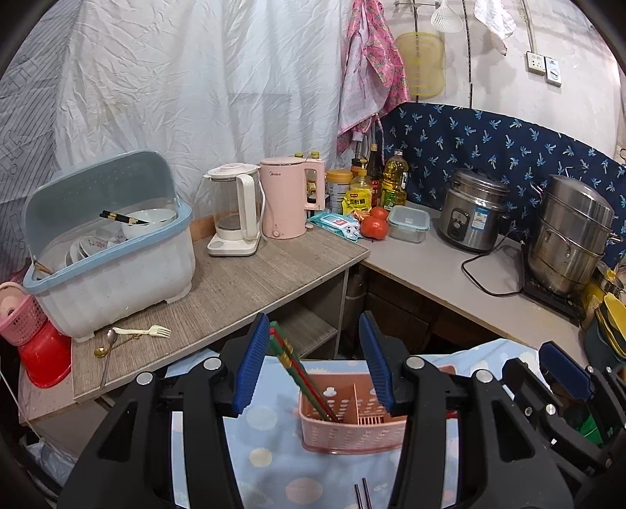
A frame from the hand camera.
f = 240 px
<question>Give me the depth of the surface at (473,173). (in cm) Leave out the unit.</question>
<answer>66.3</answer>
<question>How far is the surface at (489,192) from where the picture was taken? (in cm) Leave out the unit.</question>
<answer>60.8</answer>
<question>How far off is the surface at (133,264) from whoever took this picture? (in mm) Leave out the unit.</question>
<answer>340</answer>
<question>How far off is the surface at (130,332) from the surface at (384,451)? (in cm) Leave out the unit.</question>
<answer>50.3</answer>
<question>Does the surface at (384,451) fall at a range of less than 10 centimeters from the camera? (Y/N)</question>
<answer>N</answer>
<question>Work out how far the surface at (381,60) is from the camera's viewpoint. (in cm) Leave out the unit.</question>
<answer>77.9</answer>
